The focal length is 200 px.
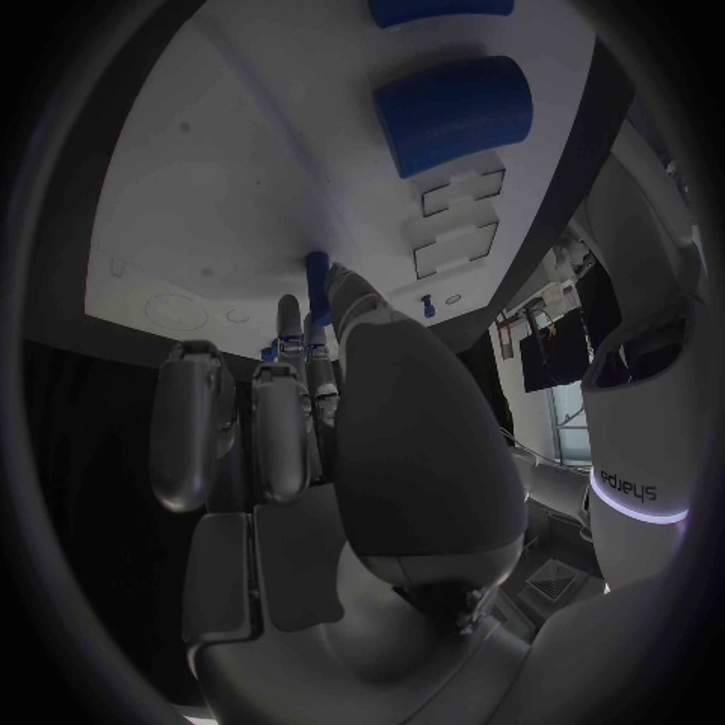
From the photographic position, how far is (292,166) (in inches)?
2.82

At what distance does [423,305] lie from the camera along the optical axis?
245 millimetres

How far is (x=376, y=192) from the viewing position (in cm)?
10.7

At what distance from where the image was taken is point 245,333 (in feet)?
0.706

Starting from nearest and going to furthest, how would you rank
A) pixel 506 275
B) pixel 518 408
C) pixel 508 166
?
pixel 508 166 → pixel 506 275 → pixel 518 408

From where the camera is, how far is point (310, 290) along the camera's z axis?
0.402ft

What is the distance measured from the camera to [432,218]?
0.375ft

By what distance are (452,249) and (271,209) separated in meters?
0.129

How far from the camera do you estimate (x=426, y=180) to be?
0.096m

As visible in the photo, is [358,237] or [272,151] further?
[358,237]

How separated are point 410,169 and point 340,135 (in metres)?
0.039

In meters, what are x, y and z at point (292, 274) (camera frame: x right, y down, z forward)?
(-0.047, -0.050, 0.136)

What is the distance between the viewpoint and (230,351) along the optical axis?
0.818 feet

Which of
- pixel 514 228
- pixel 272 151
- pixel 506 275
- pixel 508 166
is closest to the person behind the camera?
pixel 272 151

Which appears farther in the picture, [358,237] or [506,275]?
[506,275]

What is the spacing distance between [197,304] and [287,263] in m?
0.098

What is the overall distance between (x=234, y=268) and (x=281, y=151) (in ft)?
0.231

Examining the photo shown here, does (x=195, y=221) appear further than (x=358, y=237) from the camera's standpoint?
No

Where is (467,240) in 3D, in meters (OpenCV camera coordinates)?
(0.083, -0.073, 0.130)

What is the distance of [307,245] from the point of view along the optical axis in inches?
4.55

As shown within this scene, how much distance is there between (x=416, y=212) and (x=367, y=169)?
4.8 centimetres

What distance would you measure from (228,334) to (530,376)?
1.675m

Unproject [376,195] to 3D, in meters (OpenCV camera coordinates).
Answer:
(0.012, -0.082, 0.109)
